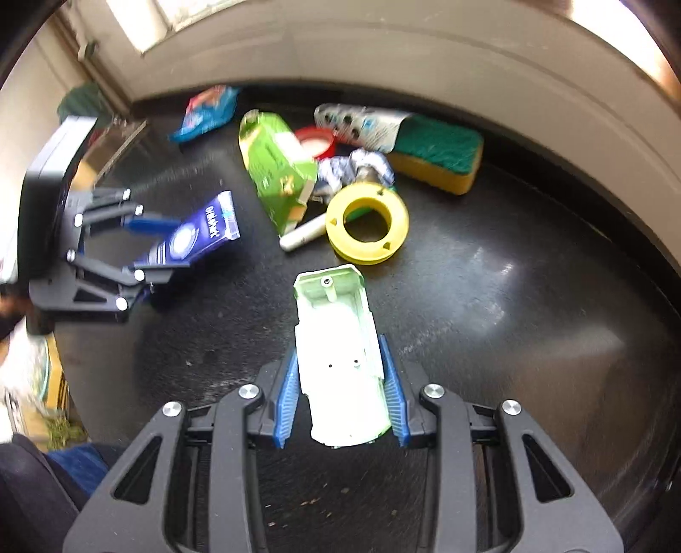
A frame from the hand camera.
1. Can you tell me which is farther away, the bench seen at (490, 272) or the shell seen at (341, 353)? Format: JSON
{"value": "bench"}
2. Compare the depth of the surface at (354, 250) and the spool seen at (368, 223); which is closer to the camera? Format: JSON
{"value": "surface at (354, 250)"}
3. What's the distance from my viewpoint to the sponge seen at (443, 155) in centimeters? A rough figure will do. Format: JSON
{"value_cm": 17}
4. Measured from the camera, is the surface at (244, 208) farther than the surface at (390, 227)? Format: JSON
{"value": true}
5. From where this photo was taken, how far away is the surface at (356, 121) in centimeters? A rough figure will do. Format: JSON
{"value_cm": 19}
